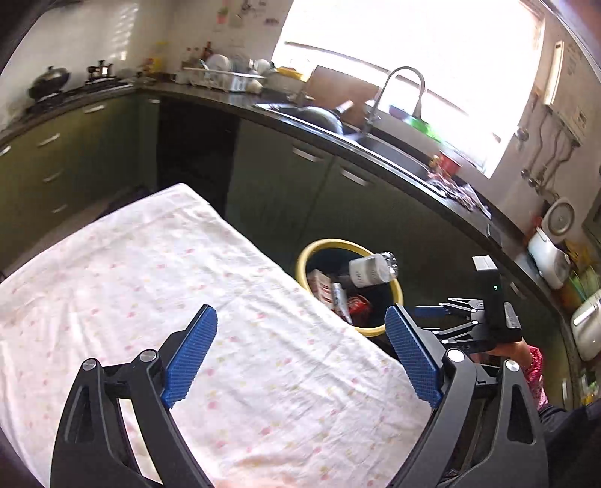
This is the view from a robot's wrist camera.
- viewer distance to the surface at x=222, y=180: 39.0 in
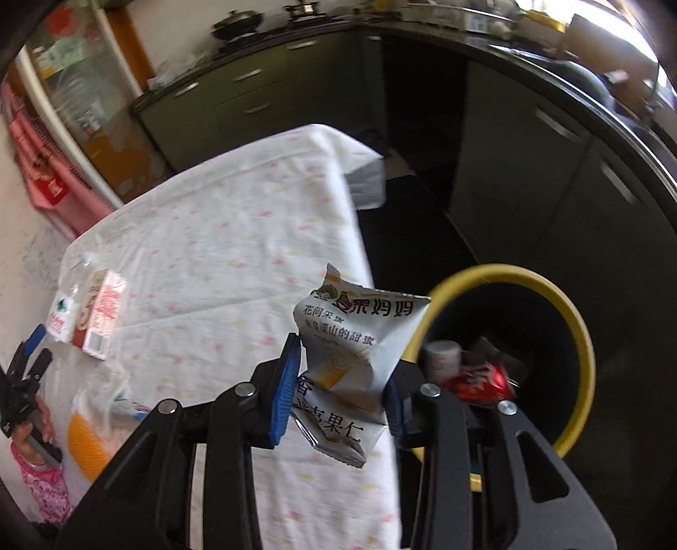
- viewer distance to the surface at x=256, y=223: 10.7 in
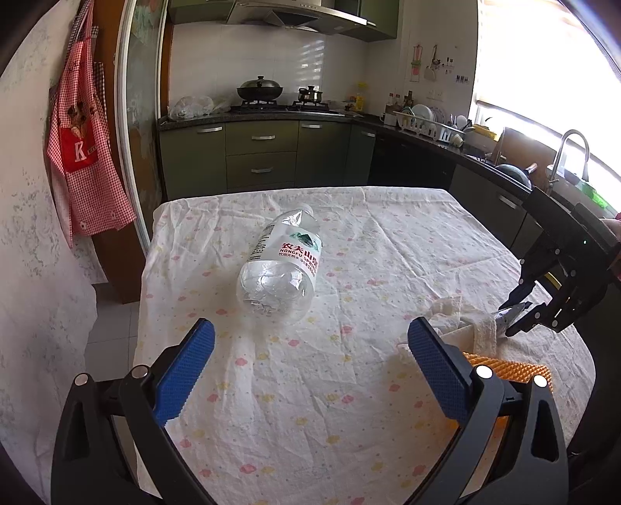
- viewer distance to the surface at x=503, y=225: 28.8 in
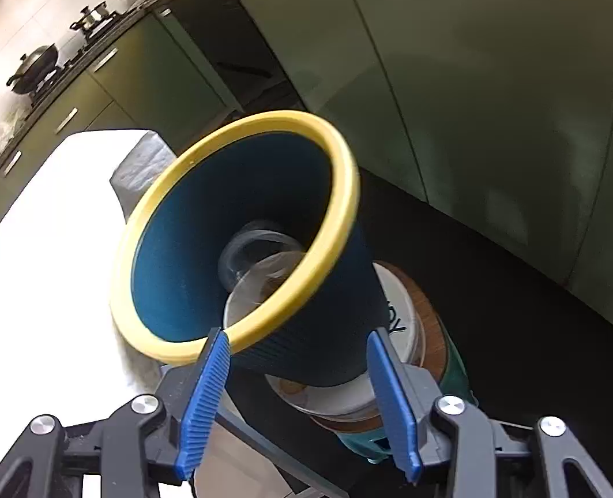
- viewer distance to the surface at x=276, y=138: 12.7 in
